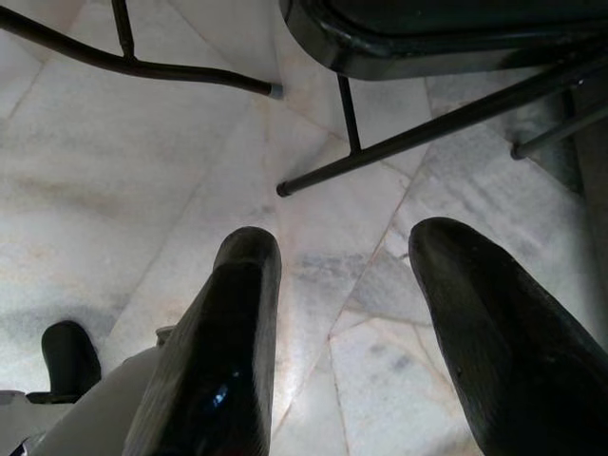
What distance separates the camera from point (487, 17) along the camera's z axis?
0.26 m

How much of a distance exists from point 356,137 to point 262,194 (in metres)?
0.22

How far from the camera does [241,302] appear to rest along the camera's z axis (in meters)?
0.07

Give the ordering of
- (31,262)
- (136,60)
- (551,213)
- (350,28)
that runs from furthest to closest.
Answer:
(551,213) > (31,262) > (136,60) > (350,28)

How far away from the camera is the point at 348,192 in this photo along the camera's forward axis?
2.195 feet

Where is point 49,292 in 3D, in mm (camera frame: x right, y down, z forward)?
(-416, 107, 619)

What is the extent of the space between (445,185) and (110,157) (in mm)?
580

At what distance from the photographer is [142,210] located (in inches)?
25.06

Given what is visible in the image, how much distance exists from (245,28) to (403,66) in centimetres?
48.9

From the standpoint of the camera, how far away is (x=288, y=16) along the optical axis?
0.28 m

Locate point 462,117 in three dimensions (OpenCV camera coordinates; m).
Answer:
(0.160, -0.111, 0.390)

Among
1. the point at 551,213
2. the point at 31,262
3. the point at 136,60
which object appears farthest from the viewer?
the point at 551,213

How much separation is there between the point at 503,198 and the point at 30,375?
0.86 metres

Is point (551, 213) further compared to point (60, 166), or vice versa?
point (551, 213)

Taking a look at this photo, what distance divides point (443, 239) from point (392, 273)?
60.0cm

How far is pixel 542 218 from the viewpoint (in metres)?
0.70

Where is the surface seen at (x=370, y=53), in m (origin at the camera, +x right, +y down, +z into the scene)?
(0.043, -0.116, 0.256)

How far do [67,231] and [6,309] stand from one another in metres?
0.15

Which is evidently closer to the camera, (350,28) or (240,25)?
(350,28)

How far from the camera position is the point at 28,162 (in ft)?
2.06

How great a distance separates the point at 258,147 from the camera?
657 mm

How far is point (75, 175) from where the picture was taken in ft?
2.07
